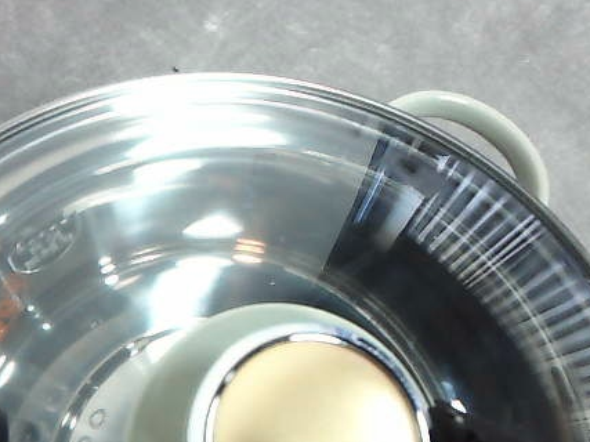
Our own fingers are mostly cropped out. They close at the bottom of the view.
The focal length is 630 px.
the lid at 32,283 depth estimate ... 20 cm
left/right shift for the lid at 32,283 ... 6 cm left
